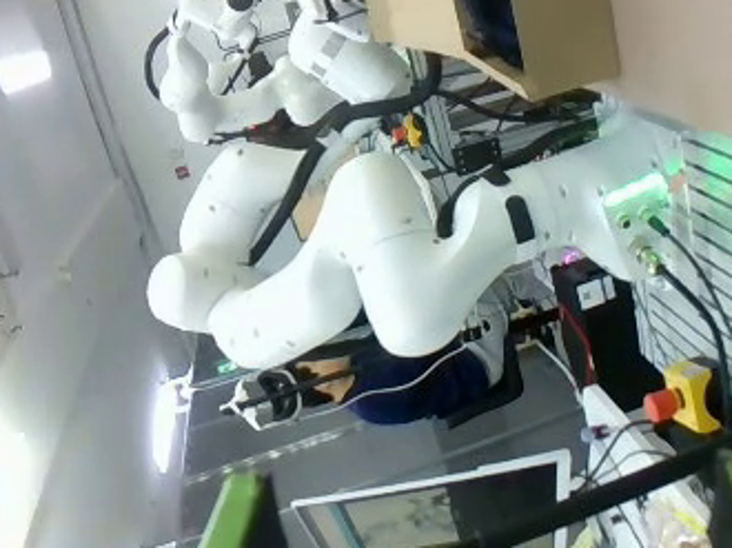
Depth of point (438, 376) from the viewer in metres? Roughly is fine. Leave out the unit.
2.8
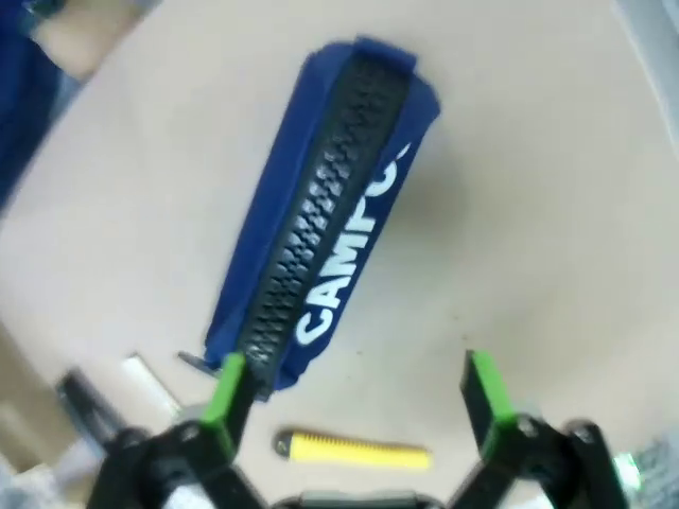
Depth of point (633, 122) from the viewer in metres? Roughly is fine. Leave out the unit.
0.2
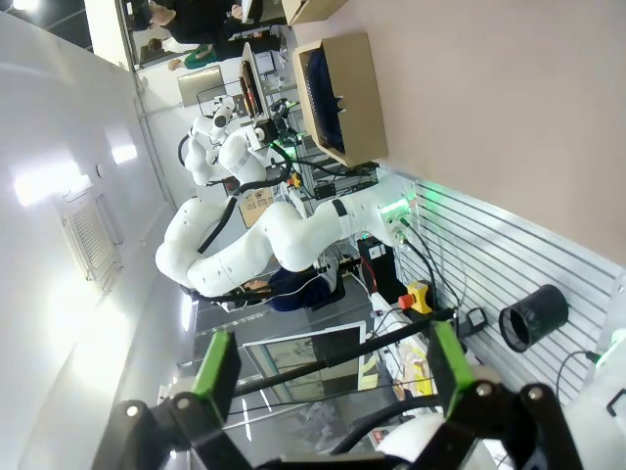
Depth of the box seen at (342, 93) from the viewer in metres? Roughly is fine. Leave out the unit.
0.6
